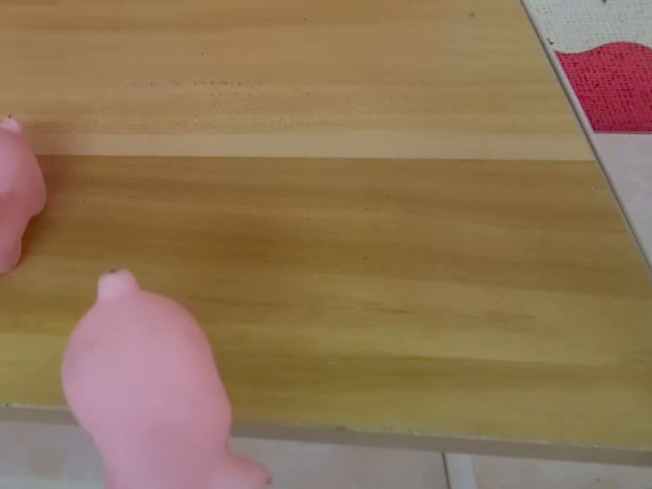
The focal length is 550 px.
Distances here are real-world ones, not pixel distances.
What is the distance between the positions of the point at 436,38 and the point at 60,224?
0.149m

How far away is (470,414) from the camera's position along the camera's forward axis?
14.2cm

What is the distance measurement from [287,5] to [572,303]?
141 mm

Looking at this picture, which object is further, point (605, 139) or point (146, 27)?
point (605, 139)

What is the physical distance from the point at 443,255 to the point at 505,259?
16 mm

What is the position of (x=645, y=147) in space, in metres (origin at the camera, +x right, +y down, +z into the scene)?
(0.202, -0.064, 0.432)

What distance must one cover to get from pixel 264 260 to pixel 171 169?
0.140 feet

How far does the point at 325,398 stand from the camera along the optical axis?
138 mm

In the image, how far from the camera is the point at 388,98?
0.641ft

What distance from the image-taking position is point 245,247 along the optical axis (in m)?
0.157

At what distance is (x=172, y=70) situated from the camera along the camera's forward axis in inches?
7.62

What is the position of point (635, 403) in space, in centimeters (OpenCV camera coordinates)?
(6.5, 3.2, 14.9)

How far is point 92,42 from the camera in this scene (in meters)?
0.198

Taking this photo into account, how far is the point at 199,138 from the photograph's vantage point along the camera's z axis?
6.97 inches

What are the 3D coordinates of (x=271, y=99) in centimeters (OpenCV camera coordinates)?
(-2.0, -4.8, 19.0)

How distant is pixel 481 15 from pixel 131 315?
7.38 inches

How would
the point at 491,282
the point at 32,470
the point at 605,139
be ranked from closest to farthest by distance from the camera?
the point at 491,282, the point at 32,470, the point at 605,139

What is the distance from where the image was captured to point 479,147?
18.7 centimetres

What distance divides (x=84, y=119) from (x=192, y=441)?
0.427 ft

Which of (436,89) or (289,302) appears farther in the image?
(436,89)

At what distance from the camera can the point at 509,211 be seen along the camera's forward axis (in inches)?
6.87

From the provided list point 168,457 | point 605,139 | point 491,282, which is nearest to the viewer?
point 168,457

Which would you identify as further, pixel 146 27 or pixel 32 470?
pixel 32 470
